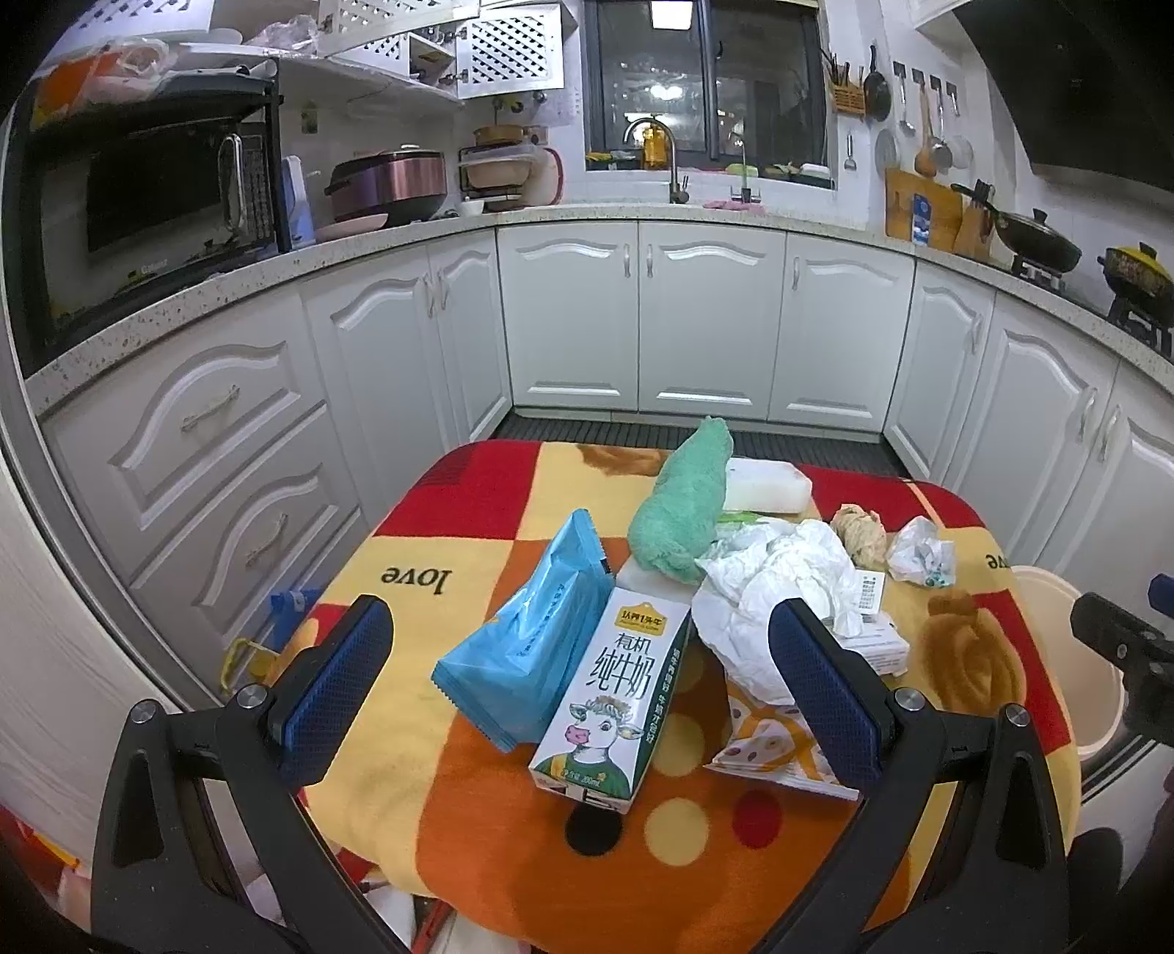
<question>For a two-finger grasp, how wide is the green cloth at 678,513? (in centimeters) No need to be exact. Spell it out.</question>
<answer>five centimetres</answer>
<question>Checking: how far is the milk carton at 615,688 from my camera right now? (in centimeters) No need to be exact. Spell it out.</question>
<answer>twenty centimetres</answer>
<question>Which of the green cloth at 678,513 and the blanket-covered table at 469,792 is at the front, depth-wise?</question>
<answer>the blanket-covered table</answer>
<question>i need the depth for the blue wrapper at 528,640
(in centimeters) No need to be exact. Spell it out.</question>
<answer>twenty centimetres</answer>
<question>Estimate the true distance between the milk carton at 615,688 and the green cloth at 678,513. (in centimeters) No need to be exact. Spell it out.</question>
<answer>eleven centimetres</answer>
